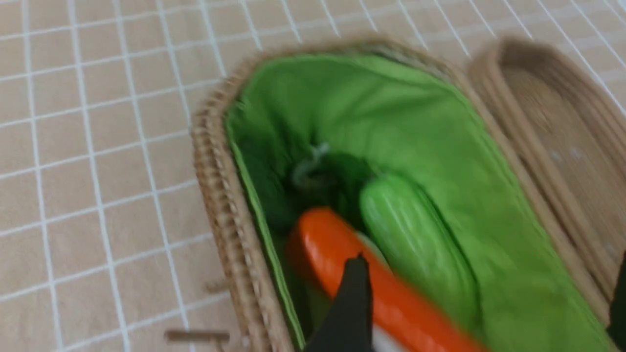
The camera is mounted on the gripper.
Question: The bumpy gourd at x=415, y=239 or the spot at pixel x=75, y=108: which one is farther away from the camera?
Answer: the spot at pixel x=75, y=108

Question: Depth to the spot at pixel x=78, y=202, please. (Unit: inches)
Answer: roughly 14.2 inches

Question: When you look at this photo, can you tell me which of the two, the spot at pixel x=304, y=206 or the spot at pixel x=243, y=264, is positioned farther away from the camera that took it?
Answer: the spot at pixel x=304, y=206

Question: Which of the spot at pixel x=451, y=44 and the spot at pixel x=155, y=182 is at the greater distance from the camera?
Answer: the spot at pixel x=451, y=44

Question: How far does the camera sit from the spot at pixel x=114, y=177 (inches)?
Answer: roughly 14.7 inches

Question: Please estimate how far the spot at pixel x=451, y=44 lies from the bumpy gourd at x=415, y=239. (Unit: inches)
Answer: roughly 10.3 inches

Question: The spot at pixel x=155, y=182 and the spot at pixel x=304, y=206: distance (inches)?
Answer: roughly 5.3 inches

